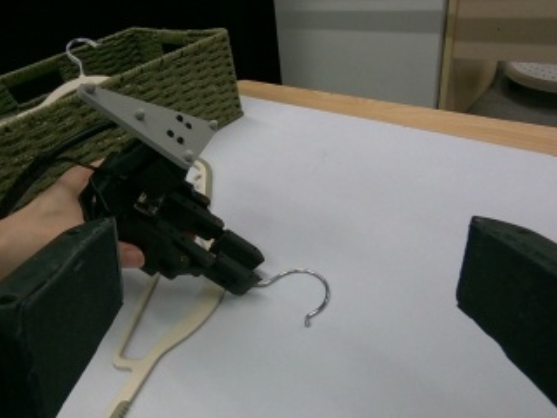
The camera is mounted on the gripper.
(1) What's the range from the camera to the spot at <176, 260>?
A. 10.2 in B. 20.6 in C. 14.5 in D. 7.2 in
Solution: A
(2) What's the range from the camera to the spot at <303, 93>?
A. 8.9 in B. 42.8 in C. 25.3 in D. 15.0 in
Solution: C
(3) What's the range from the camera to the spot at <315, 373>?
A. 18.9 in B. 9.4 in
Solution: B
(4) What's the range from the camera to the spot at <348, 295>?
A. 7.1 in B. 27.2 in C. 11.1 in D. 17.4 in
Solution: C
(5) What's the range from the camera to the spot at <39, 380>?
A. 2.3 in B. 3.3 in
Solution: A
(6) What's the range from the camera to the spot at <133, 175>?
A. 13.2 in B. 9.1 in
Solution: B
